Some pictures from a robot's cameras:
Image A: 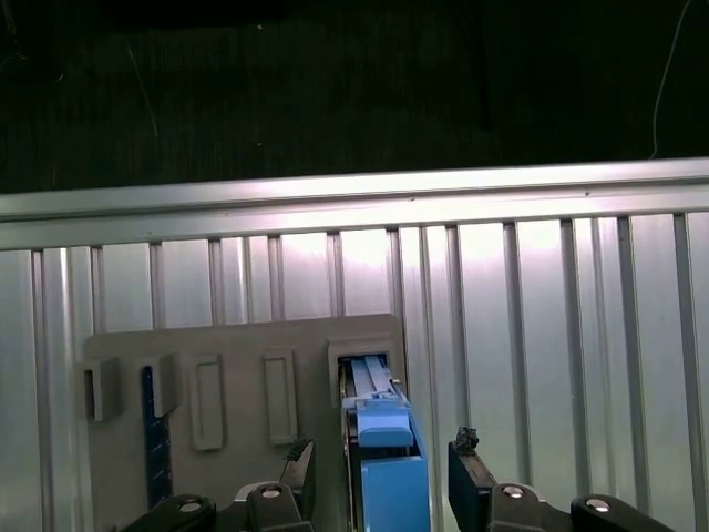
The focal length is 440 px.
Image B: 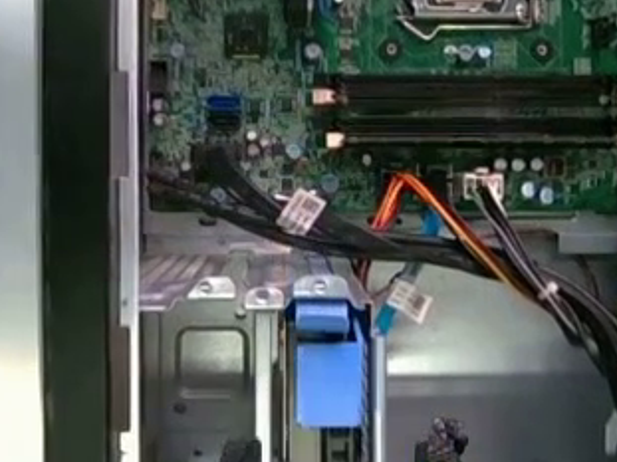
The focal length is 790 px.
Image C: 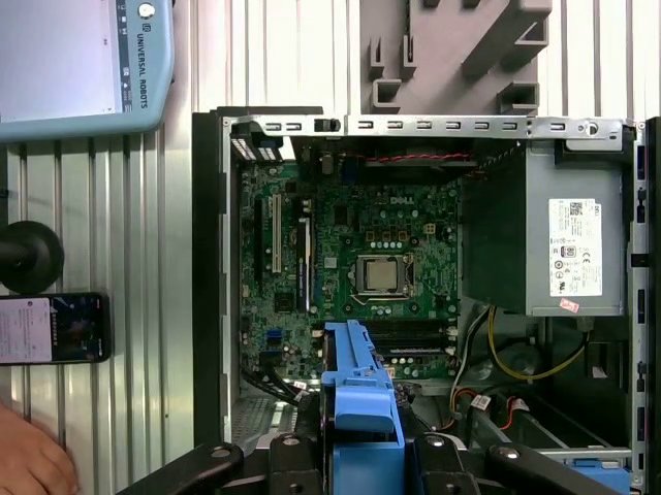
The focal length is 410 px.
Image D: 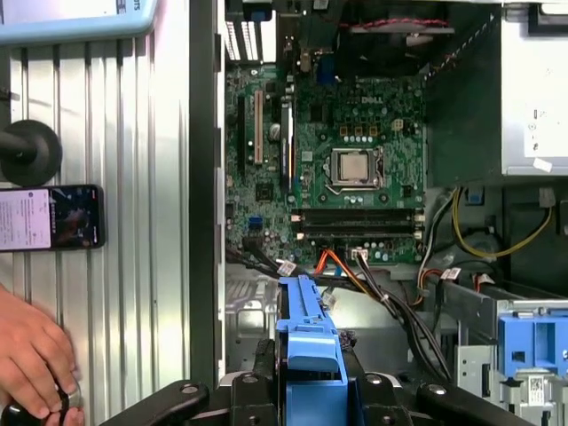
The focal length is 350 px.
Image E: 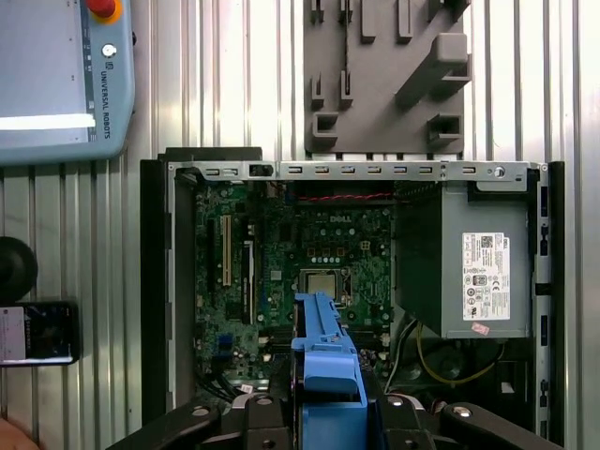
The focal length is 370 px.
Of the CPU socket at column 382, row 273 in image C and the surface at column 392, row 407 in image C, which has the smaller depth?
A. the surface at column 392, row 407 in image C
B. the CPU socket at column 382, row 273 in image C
A

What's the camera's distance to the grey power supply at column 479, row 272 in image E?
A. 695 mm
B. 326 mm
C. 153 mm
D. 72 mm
B

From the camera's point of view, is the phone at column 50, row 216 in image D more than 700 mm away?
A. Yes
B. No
B

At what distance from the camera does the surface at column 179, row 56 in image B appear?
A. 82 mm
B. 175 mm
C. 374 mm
C

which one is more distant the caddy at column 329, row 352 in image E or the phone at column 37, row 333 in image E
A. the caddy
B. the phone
B

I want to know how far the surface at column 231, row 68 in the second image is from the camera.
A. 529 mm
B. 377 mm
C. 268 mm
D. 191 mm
B

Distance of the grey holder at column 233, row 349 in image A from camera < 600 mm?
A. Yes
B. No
A

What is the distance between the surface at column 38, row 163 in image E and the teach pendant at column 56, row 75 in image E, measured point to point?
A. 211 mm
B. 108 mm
B

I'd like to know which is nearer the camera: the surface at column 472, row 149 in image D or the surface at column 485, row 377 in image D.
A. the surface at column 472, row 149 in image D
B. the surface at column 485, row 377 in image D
B

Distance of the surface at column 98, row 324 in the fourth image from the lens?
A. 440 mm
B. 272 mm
A

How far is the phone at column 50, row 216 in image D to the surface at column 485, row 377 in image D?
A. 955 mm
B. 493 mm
B

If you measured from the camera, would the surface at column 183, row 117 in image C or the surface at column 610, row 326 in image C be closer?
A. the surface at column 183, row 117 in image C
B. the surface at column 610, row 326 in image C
B

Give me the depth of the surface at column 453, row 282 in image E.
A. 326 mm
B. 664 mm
A

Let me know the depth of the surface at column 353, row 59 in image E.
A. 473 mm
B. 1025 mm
A

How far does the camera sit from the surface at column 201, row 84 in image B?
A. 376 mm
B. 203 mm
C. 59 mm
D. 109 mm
A

